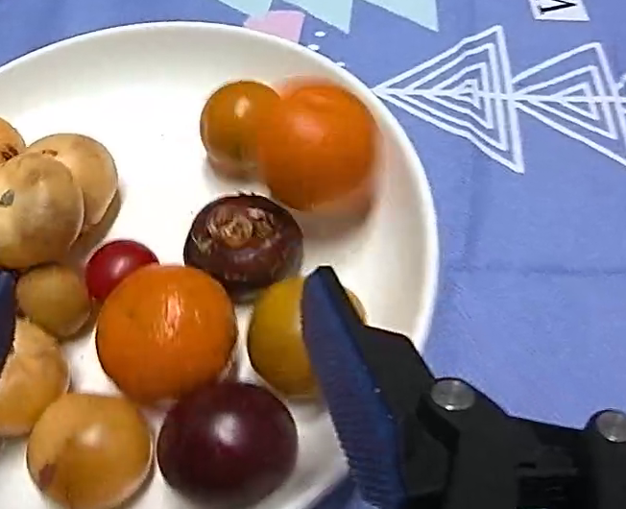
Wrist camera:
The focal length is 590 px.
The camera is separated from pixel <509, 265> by 22.7 cm.
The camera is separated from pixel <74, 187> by 19.2 cm.
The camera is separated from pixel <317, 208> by 21.3 cm.
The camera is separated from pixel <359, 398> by 9.4 cm.
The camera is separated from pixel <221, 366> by 17.5 cm.
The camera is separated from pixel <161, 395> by 17.2 cm.
